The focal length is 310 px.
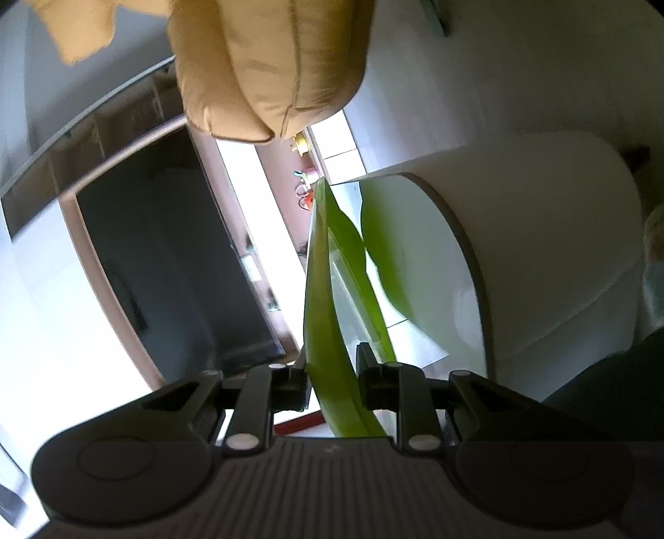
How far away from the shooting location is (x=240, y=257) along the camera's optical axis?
221.3cm

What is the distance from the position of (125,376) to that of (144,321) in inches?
20.85

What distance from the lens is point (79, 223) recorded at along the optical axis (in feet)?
6.11

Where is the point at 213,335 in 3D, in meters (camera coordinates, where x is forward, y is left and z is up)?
(2.355, 1.013, -0.352)

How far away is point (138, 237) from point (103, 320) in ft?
2.44

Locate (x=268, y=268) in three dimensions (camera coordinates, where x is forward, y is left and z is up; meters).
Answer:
(2.115, 0.483, 0.158)

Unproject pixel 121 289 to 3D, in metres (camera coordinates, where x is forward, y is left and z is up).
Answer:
(2.096, 1.778, 0.021)

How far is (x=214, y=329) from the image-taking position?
2.34 m

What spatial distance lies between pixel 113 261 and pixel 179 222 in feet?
2.30

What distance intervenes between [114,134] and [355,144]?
185.0cm

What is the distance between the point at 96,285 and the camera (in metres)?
1.98

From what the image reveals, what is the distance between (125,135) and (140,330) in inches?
62.85

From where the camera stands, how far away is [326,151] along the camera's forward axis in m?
1.90

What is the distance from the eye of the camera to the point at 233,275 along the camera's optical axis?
2.23 meters

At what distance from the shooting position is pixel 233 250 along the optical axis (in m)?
2.17

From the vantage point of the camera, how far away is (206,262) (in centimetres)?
215.5

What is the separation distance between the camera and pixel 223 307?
229.1cm

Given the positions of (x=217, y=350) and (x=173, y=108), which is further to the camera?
(x=217, y=350)

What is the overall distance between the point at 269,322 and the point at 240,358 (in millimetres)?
417

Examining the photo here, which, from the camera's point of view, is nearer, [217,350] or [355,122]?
[355,122]
